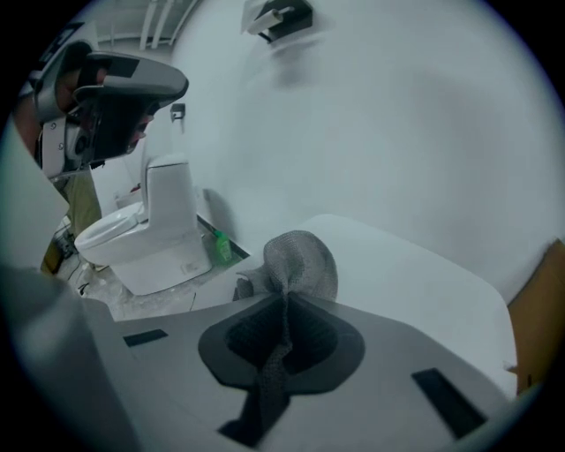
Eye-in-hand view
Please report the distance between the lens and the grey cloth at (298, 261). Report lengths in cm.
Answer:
12
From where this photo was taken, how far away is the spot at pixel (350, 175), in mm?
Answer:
291
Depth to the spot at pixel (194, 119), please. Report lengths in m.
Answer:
0.68
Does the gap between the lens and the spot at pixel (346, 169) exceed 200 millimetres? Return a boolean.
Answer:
true
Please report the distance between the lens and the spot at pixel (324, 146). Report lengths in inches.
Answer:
12
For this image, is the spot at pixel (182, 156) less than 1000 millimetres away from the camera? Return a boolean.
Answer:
true
